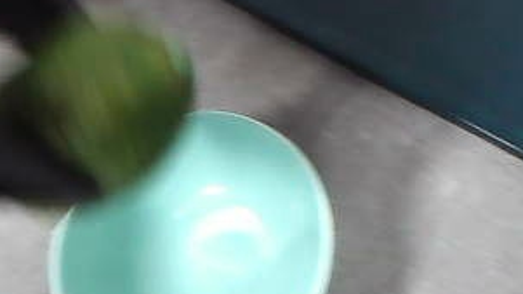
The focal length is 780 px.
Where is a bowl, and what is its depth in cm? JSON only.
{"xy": [197, 260], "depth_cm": 37.3}
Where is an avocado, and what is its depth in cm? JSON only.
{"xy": [96, 100], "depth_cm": 21.9}
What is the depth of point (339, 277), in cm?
34.8
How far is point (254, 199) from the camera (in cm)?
37.0
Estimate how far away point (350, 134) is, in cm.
37.0
